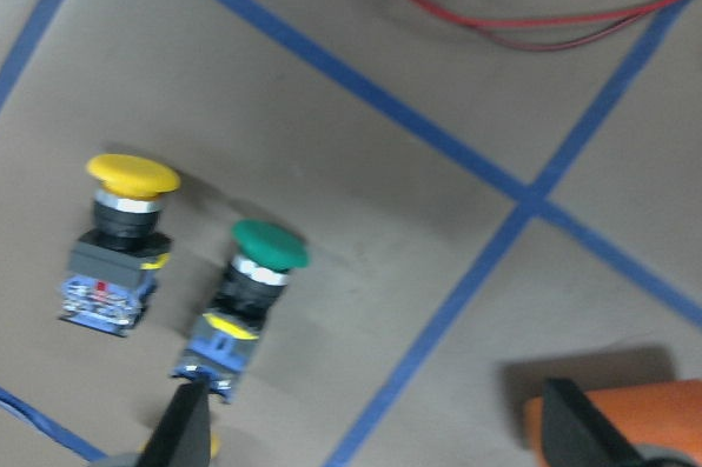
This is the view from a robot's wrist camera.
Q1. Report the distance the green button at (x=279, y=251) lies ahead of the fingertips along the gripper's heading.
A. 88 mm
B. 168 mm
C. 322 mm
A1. A.

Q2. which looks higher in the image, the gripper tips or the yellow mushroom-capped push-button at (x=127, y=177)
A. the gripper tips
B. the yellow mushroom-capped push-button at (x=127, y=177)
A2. B.

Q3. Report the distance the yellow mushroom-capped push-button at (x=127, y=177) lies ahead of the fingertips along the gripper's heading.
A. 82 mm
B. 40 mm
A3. A.

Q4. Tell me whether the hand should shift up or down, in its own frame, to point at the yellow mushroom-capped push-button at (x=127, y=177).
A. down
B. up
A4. B.

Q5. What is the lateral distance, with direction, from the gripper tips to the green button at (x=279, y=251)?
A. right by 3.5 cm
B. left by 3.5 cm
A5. B.

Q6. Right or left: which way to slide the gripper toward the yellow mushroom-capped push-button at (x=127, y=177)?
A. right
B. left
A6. B.

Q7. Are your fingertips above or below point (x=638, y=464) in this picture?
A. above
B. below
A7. A.

